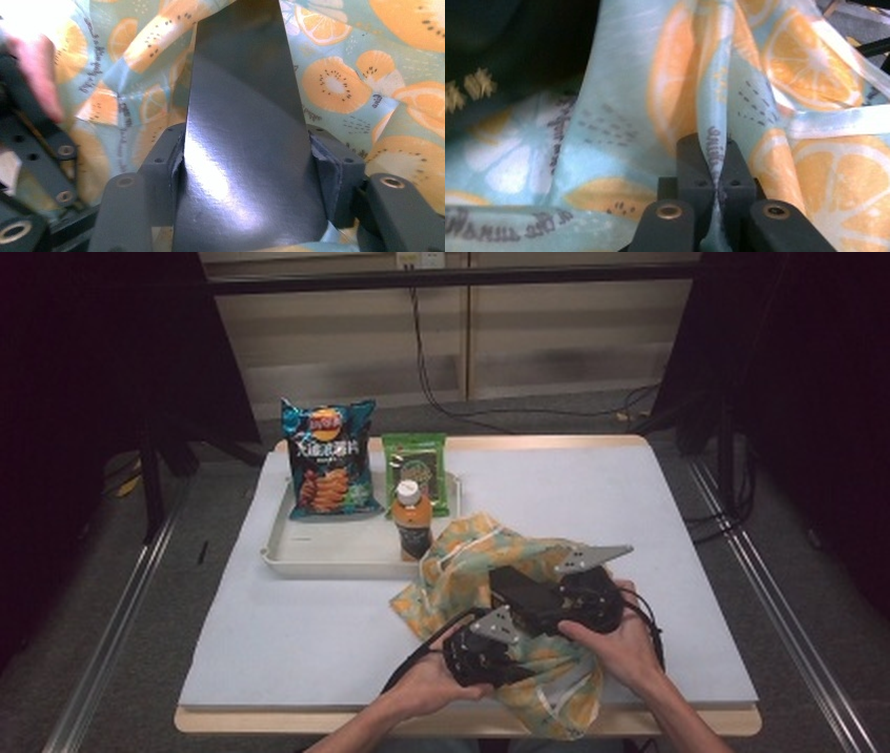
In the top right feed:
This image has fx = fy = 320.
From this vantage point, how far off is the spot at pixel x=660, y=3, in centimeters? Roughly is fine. ~13 cm.
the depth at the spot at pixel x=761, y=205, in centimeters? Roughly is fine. ~7 cm.
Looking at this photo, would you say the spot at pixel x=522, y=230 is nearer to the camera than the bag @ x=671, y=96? Yes.
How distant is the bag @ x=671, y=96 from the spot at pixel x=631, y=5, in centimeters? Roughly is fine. ~4 cm.
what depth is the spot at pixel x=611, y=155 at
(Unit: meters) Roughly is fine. ~0.12 m.
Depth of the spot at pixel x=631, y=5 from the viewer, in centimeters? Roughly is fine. ~13 cm.
